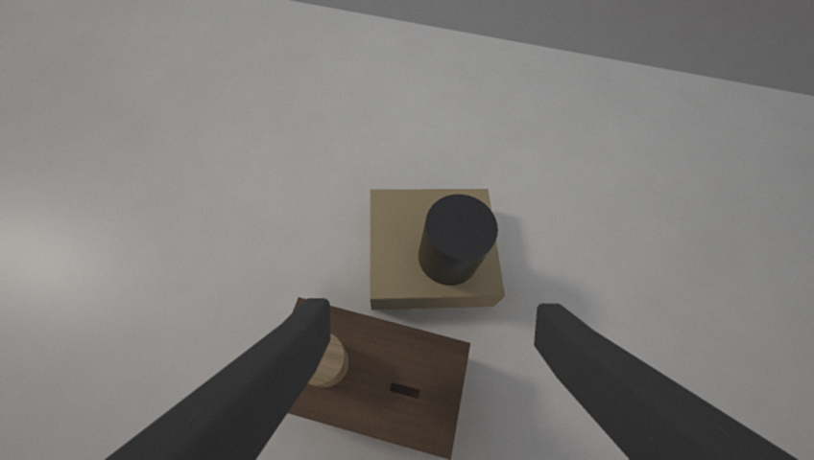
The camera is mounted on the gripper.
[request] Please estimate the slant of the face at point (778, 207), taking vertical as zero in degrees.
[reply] 90
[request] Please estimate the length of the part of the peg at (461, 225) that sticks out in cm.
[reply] 4.3
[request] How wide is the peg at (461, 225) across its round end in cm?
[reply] 3.7
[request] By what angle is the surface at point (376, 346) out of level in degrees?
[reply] 0
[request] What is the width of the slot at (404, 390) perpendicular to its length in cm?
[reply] 0.4
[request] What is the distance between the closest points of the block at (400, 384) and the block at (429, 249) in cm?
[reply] 1.3
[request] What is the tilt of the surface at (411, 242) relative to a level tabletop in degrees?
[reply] 0
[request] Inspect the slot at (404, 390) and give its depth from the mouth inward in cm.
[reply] 0.6
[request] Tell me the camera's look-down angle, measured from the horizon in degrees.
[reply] 64
